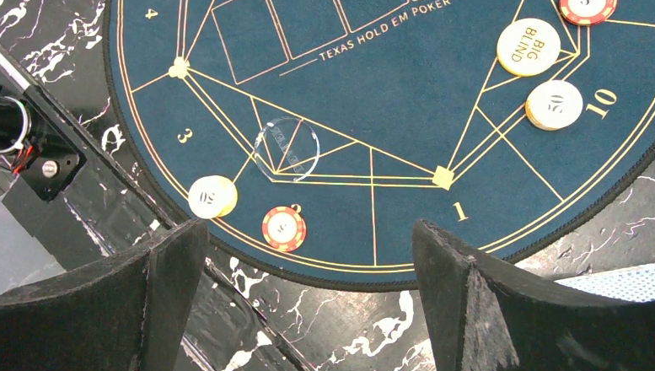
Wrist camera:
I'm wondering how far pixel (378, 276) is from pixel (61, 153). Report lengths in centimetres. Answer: 37.6
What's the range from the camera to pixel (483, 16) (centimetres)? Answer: 32.7
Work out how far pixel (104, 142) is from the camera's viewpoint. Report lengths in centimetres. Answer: 40.5
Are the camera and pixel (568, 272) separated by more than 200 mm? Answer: yes
